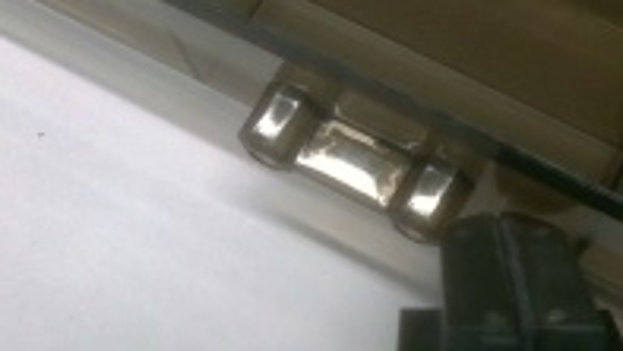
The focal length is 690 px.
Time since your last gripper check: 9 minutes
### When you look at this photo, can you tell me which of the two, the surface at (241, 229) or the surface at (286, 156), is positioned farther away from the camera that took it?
the surface at (241, 229)

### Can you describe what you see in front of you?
I see a shiny fitting, like a handle or clasp, along a slanted edge, with a brownish area beyond it. A plain white surface fills the lower left, and dark gripper fingers show at the lower right.

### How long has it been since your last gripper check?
It has been 9 minutes since my last gripper check.

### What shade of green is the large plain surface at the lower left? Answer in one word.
White

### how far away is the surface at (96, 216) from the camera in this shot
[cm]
~12.8 cm

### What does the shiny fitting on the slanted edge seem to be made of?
Shiny metal

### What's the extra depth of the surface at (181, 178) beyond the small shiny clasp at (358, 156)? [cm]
~3.5 cm

